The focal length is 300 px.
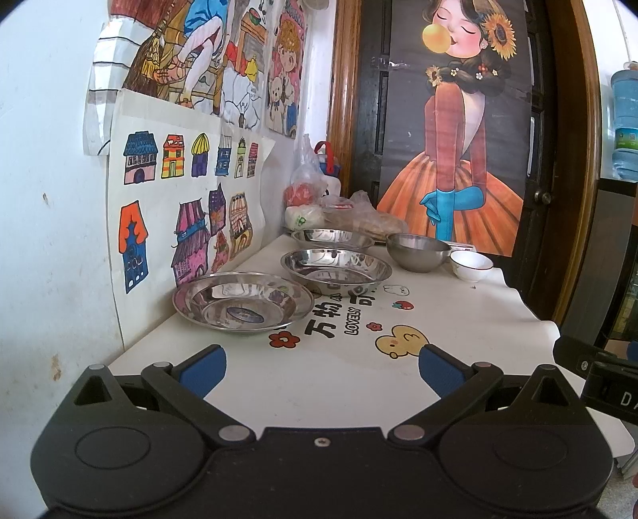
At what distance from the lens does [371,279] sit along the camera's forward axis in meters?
0.44

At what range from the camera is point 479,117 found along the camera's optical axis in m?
0.90

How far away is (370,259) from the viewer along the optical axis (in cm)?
48.6

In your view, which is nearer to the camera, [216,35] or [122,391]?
[122,391]

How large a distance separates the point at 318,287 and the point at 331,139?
0.58 meters

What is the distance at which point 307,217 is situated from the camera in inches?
26.13

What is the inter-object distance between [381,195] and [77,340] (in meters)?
1.04

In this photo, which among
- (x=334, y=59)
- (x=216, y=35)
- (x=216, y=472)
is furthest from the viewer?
(x=334, y=59)

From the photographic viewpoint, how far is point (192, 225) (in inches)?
13.05

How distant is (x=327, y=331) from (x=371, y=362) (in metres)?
0.07

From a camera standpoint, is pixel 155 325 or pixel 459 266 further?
pixel 459 266

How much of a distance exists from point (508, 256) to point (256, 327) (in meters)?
1.15

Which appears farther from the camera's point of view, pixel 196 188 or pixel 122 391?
pixel 196 188

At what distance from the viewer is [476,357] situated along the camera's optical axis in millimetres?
285

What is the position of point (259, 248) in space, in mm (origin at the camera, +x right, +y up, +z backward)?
(-122, 55, -574)

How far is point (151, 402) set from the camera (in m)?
0.08

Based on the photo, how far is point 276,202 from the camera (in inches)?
26.26

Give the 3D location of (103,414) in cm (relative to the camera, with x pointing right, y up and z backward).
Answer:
(-5.5, -3.5, -5.4)

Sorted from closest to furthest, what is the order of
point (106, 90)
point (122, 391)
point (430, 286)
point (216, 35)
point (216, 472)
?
point (216, 472) < point (122, 391) < point (106, 90) < point (216, 35) < point (430, 286)

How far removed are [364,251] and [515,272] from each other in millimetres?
871

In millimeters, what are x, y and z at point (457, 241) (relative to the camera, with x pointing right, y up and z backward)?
(530, 136, -1079)

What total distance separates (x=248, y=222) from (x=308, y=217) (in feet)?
0.63

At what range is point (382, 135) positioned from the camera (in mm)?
982
